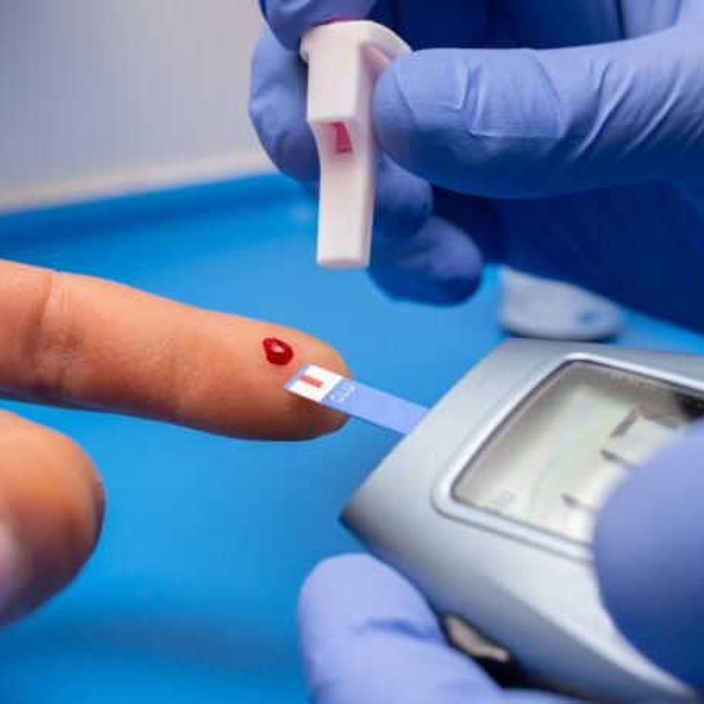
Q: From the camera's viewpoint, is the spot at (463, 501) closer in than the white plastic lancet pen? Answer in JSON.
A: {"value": true}
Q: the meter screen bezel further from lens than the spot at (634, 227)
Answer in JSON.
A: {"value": false}
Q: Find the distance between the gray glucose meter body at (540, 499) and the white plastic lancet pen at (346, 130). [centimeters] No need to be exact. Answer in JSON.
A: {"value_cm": 7}
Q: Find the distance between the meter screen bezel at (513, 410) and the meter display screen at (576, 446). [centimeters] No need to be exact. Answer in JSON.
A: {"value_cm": 1}
